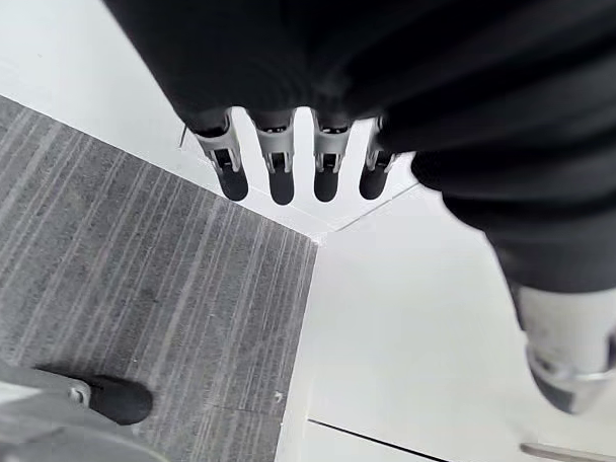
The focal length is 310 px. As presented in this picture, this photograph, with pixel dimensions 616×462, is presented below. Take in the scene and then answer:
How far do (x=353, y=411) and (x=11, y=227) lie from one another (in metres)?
0.644

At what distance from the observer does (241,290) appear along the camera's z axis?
0.706 metres

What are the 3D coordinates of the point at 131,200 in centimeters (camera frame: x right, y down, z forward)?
(-36.3, -6.3, 64.7)

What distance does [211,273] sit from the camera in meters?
0.683

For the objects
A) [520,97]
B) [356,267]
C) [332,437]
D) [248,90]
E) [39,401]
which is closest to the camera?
[520,97]

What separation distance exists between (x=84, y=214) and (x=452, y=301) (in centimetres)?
65.9

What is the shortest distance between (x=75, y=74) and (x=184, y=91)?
575mm

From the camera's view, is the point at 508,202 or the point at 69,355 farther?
the point at 69,355

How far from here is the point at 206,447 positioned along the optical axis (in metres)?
0.563

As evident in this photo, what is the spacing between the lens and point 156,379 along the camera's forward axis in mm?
571

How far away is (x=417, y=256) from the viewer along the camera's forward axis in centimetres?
50.5

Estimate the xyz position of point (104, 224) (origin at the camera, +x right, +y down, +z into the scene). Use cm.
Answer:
(-39.2, -1.3, 60.9)

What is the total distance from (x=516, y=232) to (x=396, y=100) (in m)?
0.039

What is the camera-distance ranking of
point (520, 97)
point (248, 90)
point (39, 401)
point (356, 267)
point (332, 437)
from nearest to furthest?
1. point (520, 97)
2. point (248, 90)
3. point (39, 401)
4. point (332, 437)
5. point (356, 267)

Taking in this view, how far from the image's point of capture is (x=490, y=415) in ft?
1.005

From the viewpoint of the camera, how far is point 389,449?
396 millimetres

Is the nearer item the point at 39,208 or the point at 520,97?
the point at 520,97

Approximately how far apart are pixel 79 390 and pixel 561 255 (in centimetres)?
53.0

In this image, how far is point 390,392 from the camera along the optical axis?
43.4cm

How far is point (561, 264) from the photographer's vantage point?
0.066 metres

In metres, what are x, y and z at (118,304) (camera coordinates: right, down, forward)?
(-0.352, 0.136, 0.579)

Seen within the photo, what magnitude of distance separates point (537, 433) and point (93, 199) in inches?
29.69
